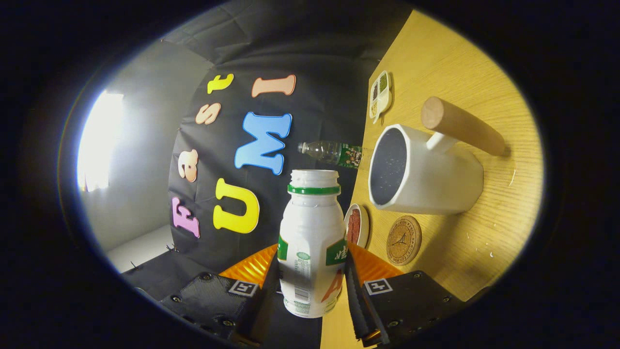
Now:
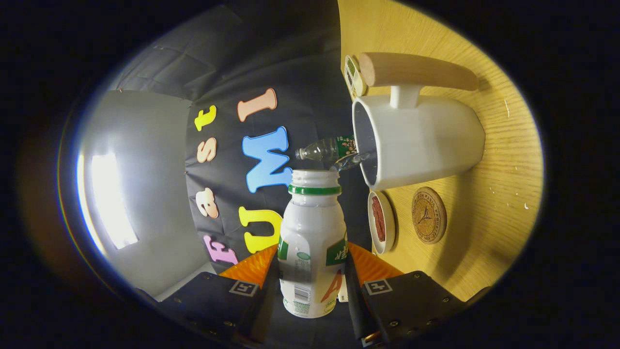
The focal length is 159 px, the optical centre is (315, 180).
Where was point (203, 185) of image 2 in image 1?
[191, 146]
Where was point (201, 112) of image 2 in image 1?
[218, 77]
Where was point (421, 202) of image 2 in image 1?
[401, 228]
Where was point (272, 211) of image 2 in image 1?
[250, 191]
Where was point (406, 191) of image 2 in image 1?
[390, 214]
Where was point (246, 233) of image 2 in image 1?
[216, 206]
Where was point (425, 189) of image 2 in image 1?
[409, 218]
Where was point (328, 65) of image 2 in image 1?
[359, 70]
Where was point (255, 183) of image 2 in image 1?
[242, 159]
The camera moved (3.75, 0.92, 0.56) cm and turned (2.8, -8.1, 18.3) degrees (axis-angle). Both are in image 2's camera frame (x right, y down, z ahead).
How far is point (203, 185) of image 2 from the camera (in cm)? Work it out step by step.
In image 1: (191, 146)
Lens distortion: too large to triangulate
Estimated depth: about 85.0 cm
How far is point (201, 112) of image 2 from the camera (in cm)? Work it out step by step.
In image 1: (218, 77)
Lens distortion: too large to triangulate
Estimated depth: about 81.4 cm
